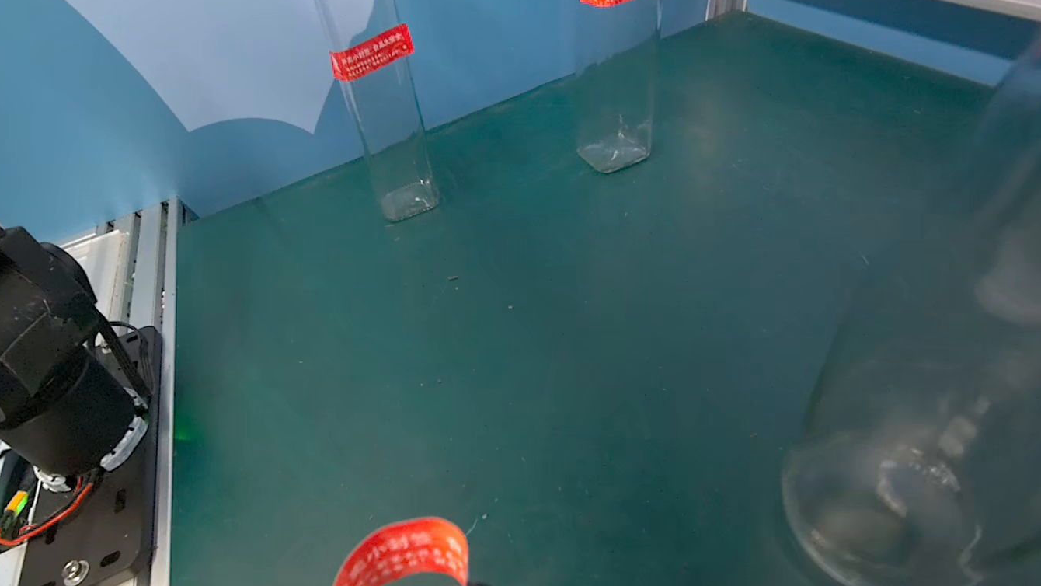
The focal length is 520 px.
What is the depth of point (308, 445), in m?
0.340
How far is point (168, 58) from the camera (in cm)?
52.3
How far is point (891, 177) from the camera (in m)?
0.412
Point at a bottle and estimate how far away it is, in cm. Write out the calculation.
Location: (371, 43)
Edges: (333, 67), (414, 45)
Apparent span = √((414 - 333)² + (67 - 45)²) = 84 px
Actual span ≈ 6.3 cm
Distance from the camera = focal length × actual span / apparent span = 520 × 6.3 / 84 = 39.0 cm
